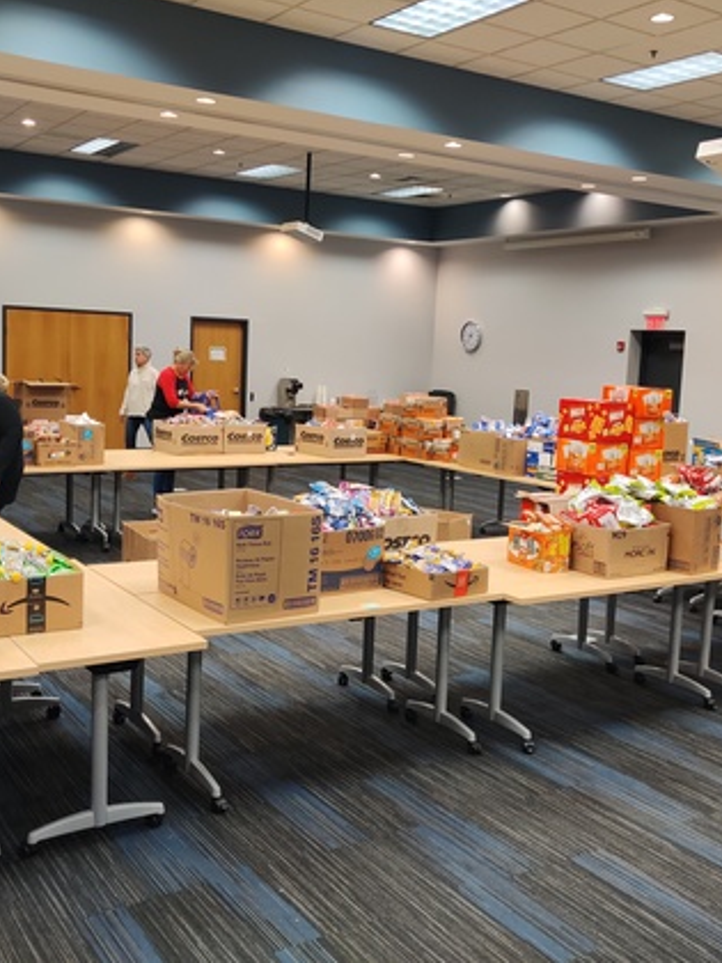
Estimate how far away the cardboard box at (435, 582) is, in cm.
459.2
